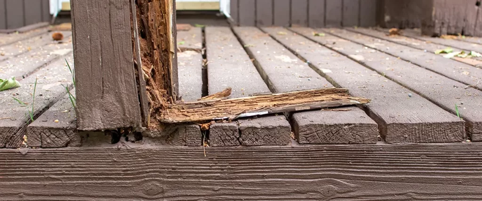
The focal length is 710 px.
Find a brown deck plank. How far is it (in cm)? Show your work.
Location: (382, 96)
Edge pixels: (288, 34), (460, 140)
Apparent size = sqrt((460 - 288)**2 + (140 - 34)**2) = 202 px
Actual size ~ 55.0 cm
Distance from the camera = focal length * actual size / apparent size = 710 * 55.0 / 202 = 193.3 cm
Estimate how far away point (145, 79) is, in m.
1.724
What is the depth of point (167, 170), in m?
1.761
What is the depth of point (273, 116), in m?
1.810
